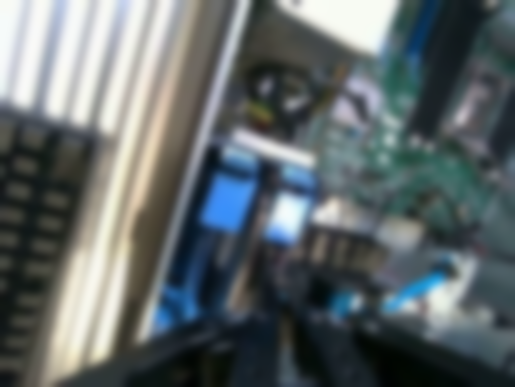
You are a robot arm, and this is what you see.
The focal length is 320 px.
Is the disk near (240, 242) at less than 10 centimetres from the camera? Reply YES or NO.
NO
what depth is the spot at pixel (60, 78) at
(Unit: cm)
24.3 centimetres
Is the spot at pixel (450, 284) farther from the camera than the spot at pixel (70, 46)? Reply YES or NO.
YES
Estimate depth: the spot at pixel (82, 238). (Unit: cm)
27.9 centimetres
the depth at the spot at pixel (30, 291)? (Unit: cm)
24.4 centimetres
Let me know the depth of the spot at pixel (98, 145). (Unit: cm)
26.3 centimetres
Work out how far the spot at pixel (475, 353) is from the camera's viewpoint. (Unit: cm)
33.1 centimetres
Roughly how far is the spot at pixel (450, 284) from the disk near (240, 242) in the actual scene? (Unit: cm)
23.8 centimetres
